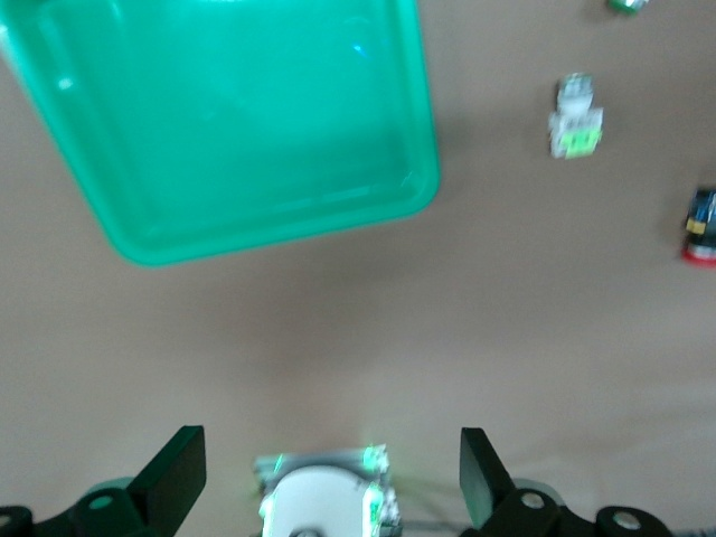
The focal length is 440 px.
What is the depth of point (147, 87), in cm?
38.2
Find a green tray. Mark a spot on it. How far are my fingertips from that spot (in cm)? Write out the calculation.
Where the fingertips would meet: at (334, 437), depth ≈ 16.4 cm
Green tray: at (217, 125), depth ≈ 40.0 cm
Forward = object depth - fingertip depth = 40.0 - 16.4 = 23.6 cm
Right of the fingertips ≈ -12.3 cm
Down from the fingertips ≈ -19.9 cm
Straight-line distance = √(forward² + right² + down²) = √(23.6² + (-12.3)² + (-19.9)²) = 33.2 cm
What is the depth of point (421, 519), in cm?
72.3
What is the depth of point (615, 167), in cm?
42.3
